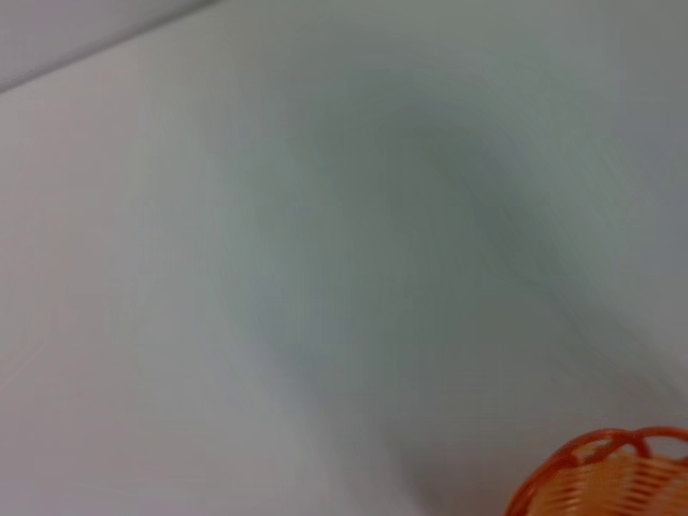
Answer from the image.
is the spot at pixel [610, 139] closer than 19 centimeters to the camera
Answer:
no
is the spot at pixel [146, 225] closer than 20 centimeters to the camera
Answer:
no
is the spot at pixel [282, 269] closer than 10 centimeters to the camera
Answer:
no
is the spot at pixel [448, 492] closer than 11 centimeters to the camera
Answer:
no
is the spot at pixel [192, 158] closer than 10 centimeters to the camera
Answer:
no
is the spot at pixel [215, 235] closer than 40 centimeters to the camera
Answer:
yes
